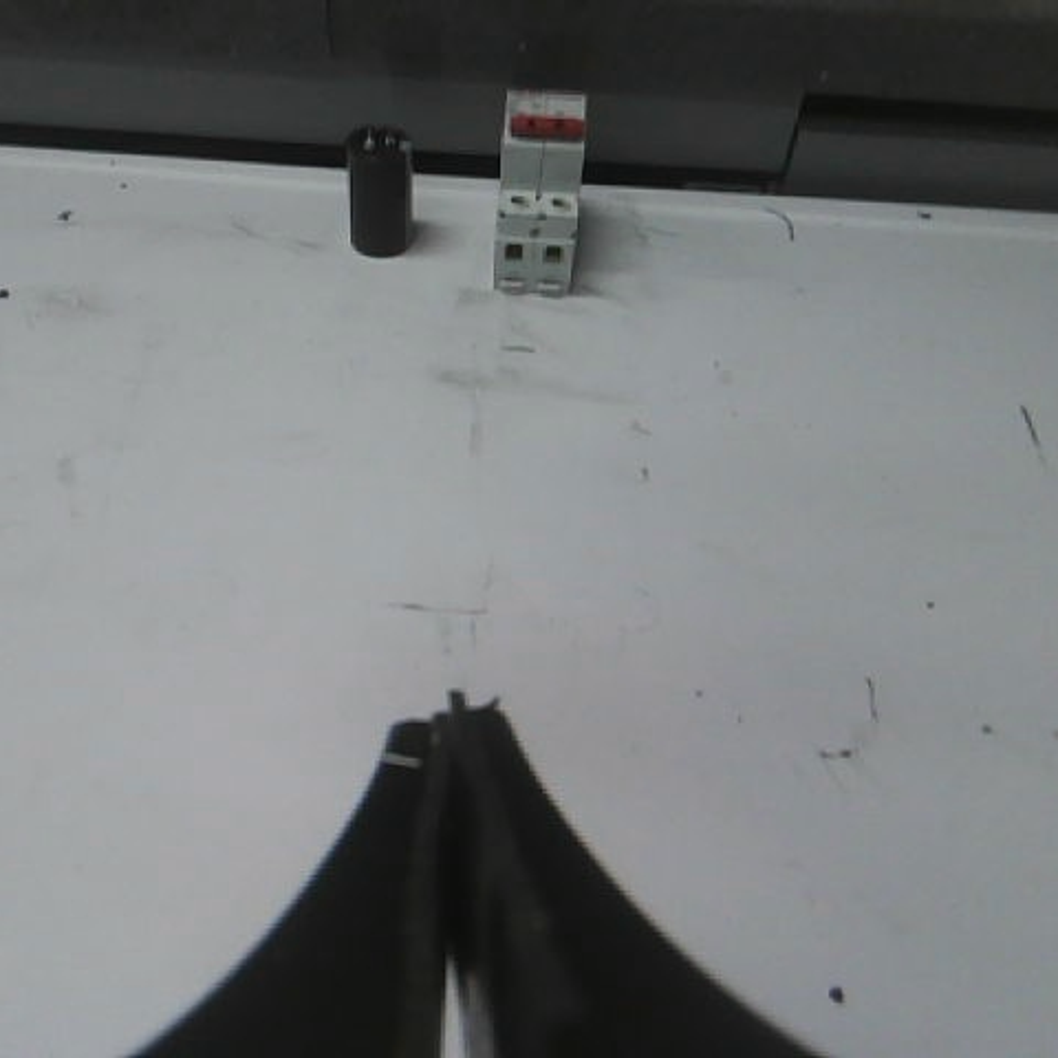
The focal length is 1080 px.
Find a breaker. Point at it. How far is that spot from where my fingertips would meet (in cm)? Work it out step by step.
Where the fingertips would meet: at (461, 801), depth: about 11.7 cm
Breaker: at (545, 122), depth: about 47.4 cm
Forward = object depth - fingertip depth = 47.4 - 11.7 = 35.7 cm
Right of the fingertips: about 4.6 cm
Down from the fingertips: about -19.8 cm
Straight-line distance = sqrt(forward^2 + right^2 + down^2) = sqrt(35.7^2 + 4.6^2 + (-19.8)^2) = 41.1 cm
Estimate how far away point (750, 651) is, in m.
0.370
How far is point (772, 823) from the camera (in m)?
0.327
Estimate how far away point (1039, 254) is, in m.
0.531
